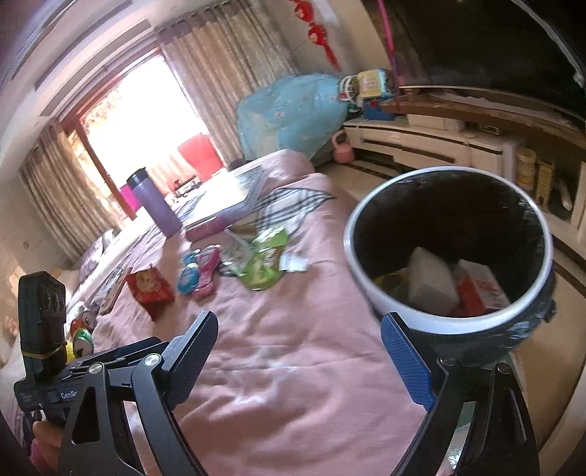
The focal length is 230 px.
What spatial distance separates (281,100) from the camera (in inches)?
61.86

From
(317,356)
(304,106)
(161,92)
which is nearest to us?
(317,356)

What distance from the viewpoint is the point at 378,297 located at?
148mm

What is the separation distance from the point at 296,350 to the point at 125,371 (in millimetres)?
132

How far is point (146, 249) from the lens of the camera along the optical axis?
560 mm

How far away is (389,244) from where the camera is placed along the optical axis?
0.26m

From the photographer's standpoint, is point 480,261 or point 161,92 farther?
point 161,92

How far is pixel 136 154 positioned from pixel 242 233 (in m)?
3.81

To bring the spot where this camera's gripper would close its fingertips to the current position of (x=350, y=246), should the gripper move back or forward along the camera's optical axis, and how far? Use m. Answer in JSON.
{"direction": "forward", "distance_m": 0.068}

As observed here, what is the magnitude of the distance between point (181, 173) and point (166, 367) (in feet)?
13.10

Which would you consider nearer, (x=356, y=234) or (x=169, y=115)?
(x=356, y=234)

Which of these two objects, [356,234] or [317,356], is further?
[356,234]

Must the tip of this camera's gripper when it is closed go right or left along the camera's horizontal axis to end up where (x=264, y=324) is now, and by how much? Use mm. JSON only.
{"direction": "left", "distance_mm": 32}

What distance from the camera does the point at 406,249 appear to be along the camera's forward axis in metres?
0.27

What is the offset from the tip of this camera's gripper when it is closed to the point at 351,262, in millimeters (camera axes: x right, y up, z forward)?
(43, 27, 54)

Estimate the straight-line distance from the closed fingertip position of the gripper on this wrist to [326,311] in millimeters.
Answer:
57

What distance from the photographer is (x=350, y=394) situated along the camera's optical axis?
0.399 feet

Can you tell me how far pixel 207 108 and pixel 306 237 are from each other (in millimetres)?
2379

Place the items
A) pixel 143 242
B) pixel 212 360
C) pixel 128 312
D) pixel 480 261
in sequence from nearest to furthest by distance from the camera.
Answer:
pixel 212 360 → pixel 480 261 → pixel 128 312 → pixel 143 242

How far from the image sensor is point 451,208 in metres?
0.23

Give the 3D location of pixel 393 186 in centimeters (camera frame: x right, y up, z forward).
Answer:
(11.3, 7.6, 24.3)

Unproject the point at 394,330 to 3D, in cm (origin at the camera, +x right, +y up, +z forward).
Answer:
(4.5, -3.7, 9.3)

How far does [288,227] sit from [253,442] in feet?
0.84

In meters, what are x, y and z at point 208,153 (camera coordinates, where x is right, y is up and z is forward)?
(-1.464, 1.610, 3.260)

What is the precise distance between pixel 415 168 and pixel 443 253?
40.50 inches

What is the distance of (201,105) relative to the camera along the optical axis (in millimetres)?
1826

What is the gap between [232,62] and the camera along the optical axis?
5.528 ft
